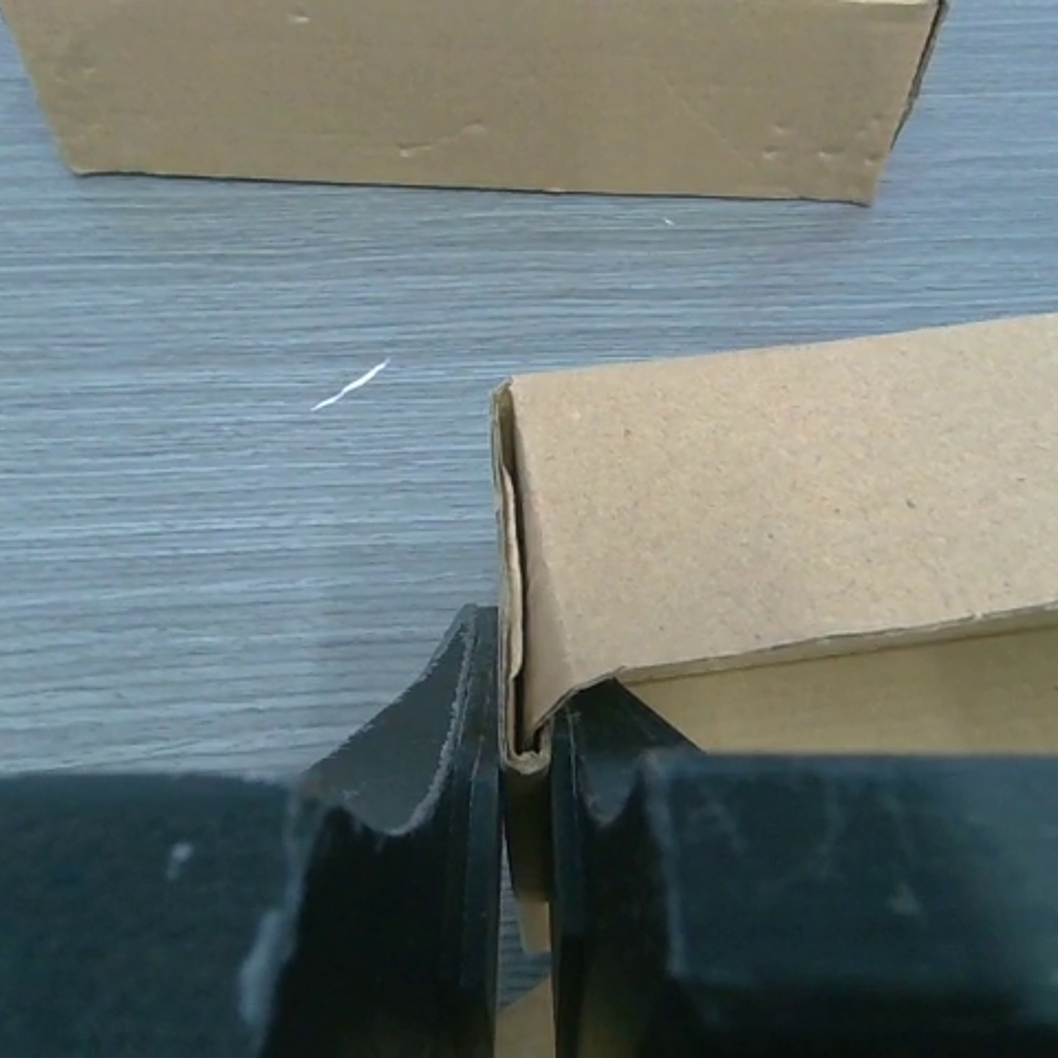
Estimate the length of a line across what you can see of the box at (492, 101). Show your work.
True size ≈ 25.7 cm
Endpoints: (40, 101), (911, 101)
Size in pixels = 911 - 40 = 871 px
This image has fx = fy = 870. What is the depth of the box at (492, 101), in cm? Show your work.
Distance = focal length * true size / size in pixels = 870 * 25.7 / 871 = 25.7 cm
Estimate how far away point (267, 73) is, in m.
0.246
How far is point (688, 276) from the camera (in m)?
0.258
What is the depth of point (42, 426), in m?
0.228
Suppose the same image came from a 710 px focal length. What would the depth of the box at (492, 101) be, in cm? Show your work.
Distance = focal length * true size / size in pixels = 710 * 25.7 / 871 = 20.9 cm
